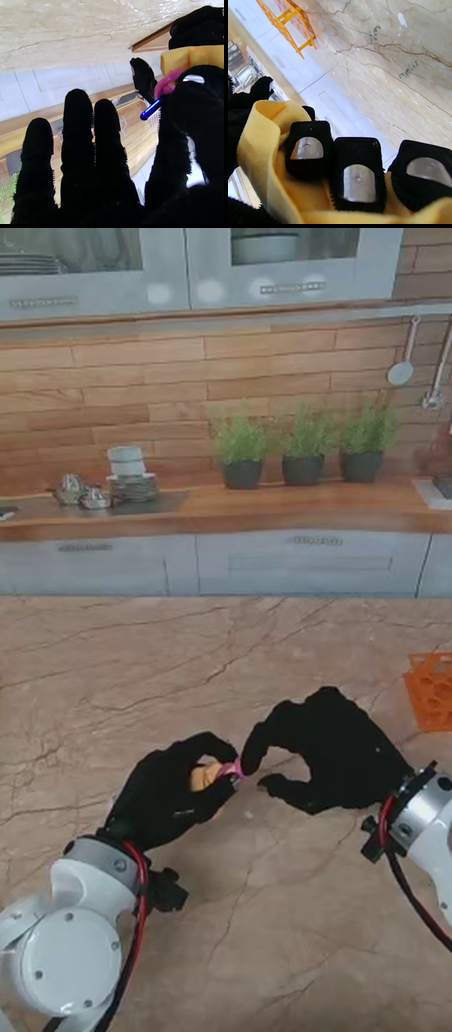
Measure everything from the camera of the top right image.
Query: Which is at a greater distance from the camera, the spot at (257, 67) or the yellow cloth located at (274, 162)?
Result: The spot at (257, 67)
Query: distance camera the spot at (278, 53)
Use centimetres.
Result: 67.1 cm
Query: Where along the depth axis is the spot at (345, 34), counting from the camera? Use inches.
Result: 10.2 in
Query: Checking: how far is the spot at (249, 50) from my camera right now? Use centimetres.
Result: 68.9 cm
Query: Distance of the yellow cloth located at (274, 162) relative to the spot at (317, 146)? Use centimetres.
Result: 1.8 cm
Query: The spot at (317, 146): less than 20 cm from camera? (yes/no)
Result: Yes
